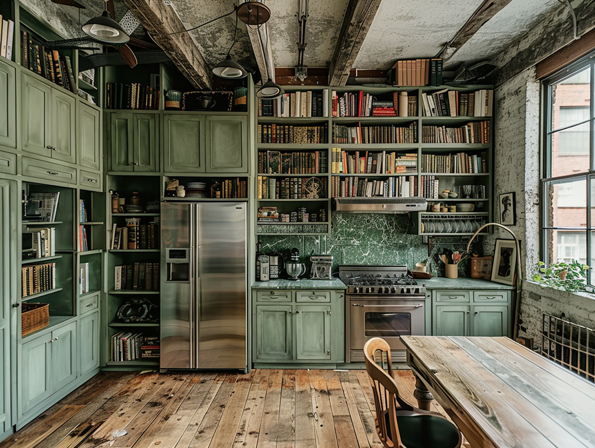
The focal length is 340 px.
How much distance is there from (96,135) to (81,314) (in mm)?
1850

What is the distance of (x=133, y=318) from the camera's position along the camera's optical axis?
12.6 ft

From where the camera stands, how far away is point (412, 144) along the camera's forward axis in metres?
4.17

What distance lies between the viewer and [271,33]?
3467 millimetres

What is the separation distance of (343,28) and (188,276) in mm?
2888

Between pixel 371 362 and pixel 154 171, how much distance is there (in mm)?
3083

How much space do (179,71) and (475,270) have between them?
439 centimetres

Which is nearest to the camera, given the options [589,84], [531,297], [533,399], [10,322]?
[533,399]

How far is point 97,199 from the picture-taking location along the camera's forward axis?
12.3 feet

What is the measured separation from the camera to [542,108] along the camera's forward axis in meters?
3.57

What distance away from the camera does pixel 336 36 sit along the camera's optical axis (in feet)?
11.5

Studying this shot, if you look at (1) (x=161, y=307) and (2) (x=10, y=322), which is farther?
(1) (x=161, y=307)

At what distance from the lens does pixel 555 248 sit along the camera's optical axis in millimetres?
3506

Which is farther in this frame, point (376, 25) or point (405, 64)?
point (405, 64)

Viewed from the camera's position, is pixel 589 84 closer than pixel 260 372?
Yes

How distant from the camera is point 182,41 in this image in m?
3.12

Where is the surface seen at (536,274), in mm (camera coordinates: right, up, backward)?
(2469, -522, -3553)

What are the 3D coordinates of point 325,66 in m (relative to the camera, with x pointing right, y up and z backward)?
(0.34, 1.94, -4.25)

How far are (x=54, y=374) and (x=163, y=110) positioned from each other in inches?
109

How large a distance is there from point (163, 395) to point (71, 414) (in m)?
0.73

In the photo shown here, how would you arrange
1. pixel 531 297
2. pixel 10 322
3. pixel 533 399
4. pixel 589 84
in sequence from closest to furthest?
pixel 533 399 < pixel 10 322 < pixel 589 84 < pixel 531 297

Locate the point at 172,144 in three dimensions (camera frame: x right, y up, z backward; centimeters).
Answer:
(-138, 88, -380)

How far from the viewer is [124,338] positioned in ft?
12.4
